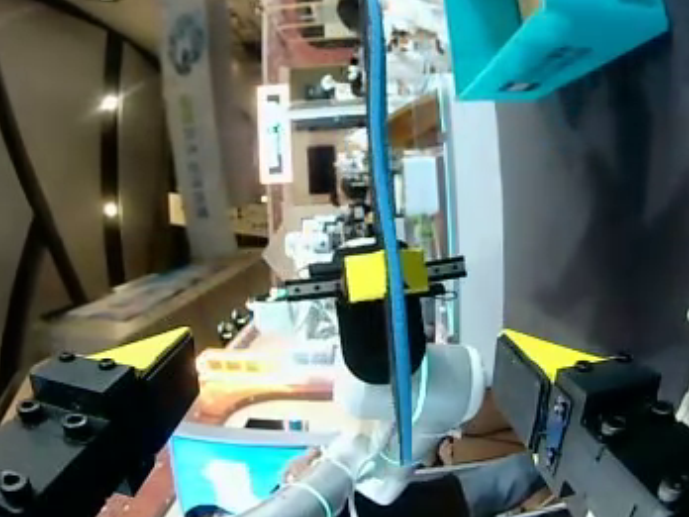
In this image, the depth of the spot at pixel (52, 216) is roughly 5.09 m.
The distance between the camera and the spot at pixel (432, 411) comes out to 0.41 m.
Along the camera's viewing axis, the spot at pixel (472, 208) is 1.31 m out.
Of the two, the spot at pixel (185, 464) and the spot at pixel (592, 22), the farther is the spot at pixel (185, 464).
Taking depth into account, the spot at pixel (52, 216) and the spot at pixel (472, 208) are 6.08 m apart.
Measured in 3D, the distance from the spot at pixel (78, 191) to the spot at pixel (592, 22) is 6.92 m.
The spot at pixel (185, 464) lies at a distance from the spot at pixel (432, 411) of about 1.43 m.
The spot at pixel (670, 44) and the spot at pixel (78, 191) differ in depth, and the closer of them is the spot at pixel (670, 44).
